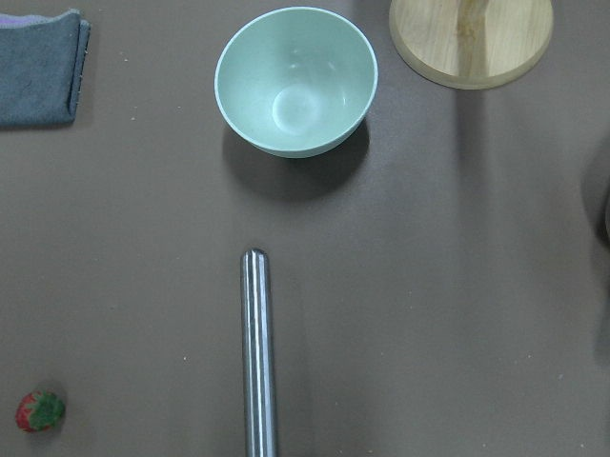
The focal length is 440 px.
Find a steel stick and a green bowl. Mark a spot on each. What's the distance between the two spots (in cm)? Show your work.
Steel stick: at (258, 353), depth ≈ 34.4 cm
Green bowl: at (296, 80), depth ≈ 41.1 cm
Difference in the image plane ≈ 23.7 cm
Depth difference = 41.1 - 34.4 = 6.7 cm
Total distance = √(difference in the image plane² + depth difference²) = √(23.7² + 6.7²) = 24.6 cm
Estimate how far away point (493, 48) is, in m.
0.399
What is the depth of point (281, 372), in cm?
35.6
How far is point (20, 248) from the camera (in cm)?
40.6
